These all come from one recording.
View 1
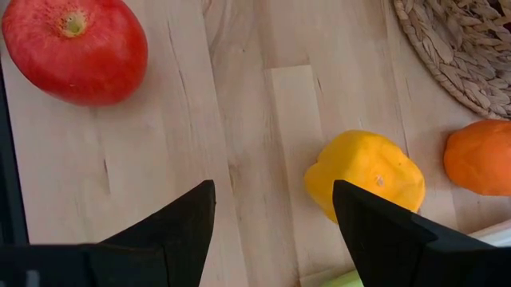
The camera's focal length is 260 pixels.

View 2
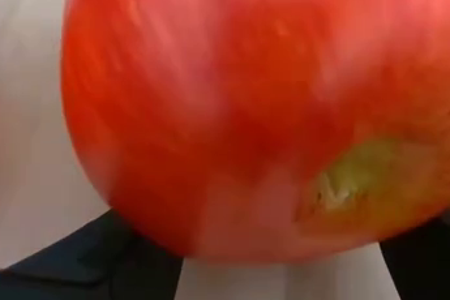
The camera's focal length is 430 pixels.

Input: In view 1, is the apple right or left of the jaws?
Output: Left.
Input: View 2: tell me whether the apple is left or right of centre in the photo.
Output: Right.
